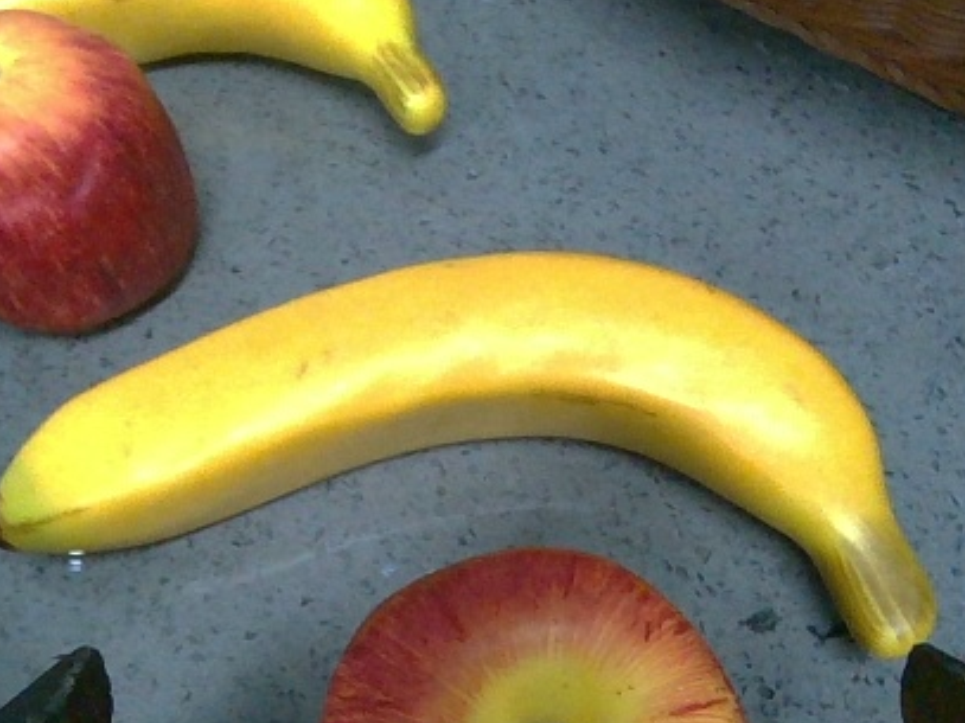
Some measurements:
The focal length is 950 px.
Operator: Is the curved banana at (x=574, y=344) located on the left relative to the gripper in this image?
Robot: No
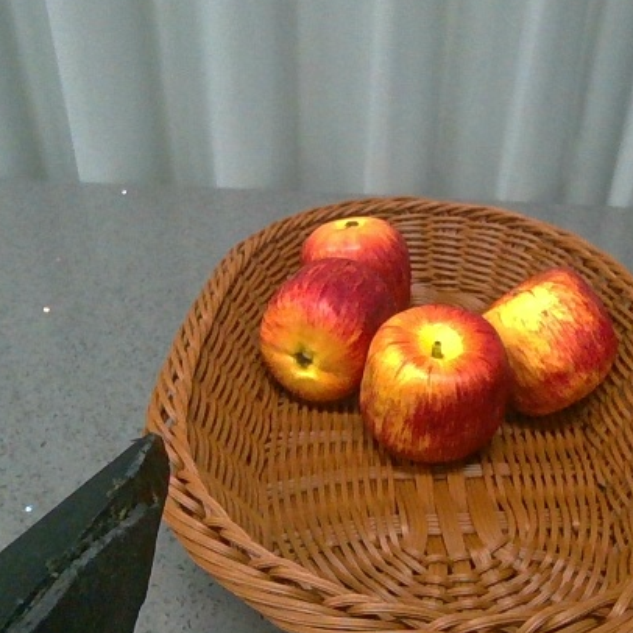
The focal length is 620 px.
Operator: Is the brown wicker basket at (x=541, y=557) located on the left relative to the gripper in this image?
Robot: No
